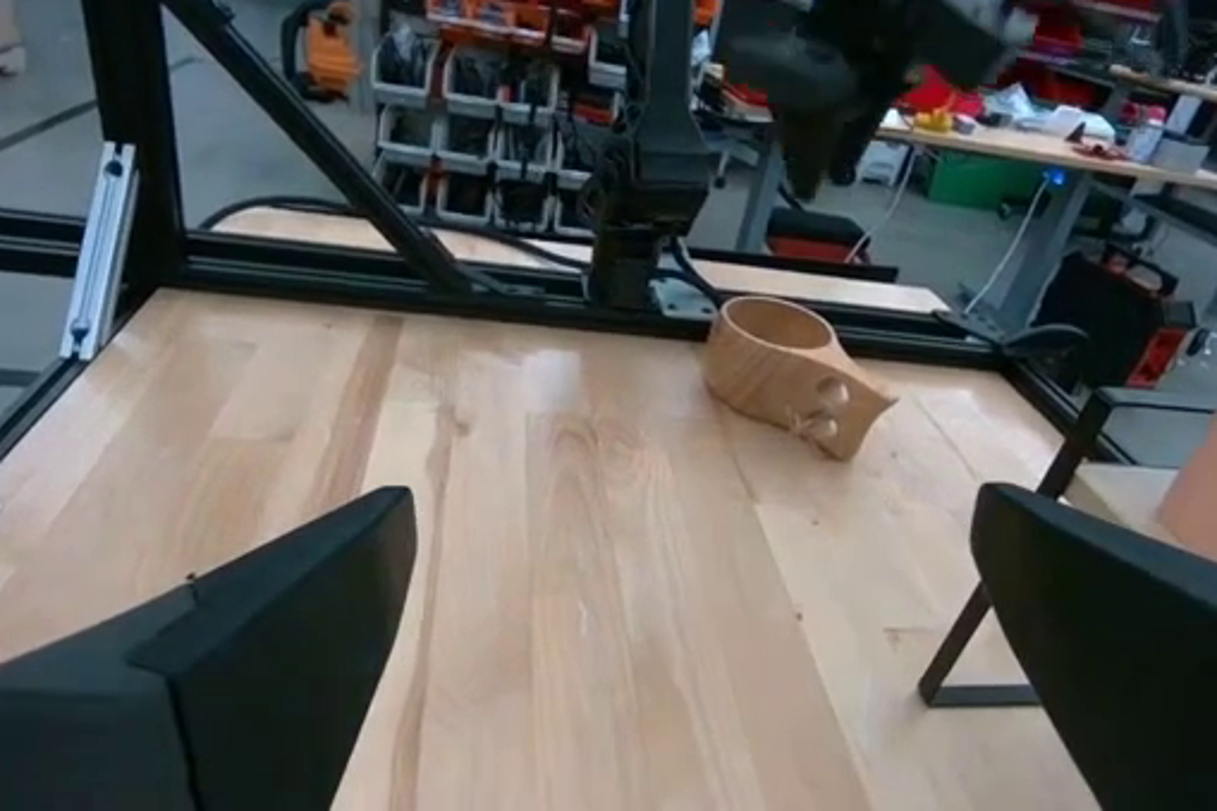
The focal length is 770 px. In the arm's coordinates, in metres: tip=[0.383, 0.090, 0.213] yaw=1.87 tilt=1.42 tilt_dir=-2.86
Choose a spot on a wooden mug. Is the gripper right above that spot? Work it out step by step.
Wooden mug: at (783, 372)
Spot straight below the gripper: below the picture
Gap right in the picture ≈ 0.128 m
Gap up in the picture ≈ 0.388 m
Picture right, in the arm's axes = (cos(yaw), sin(yaw)) = (cos(1.87), sin(1.87)) = (-0.295, 0.956)
Picture up, in the arm's axes = (-sin(yaw), cos(yaw)) = (-0.956, -0.295)
Move = gap right × picture right + gap up × picture up = 0.128 × (-0.295, 0.956) + 0.388 × (-0.956, -0.295) = (-0.409, 0.008) m
Target = tip + move = (0.383, 0.090) + (-0.409, 0.008) = (-0.026, 0.098) m
Distance to move = √((-0.409)² + 0.008²) = 0.409 m
Lined up (within 0.02 m)? 0.409 ≥ 0.02, so no
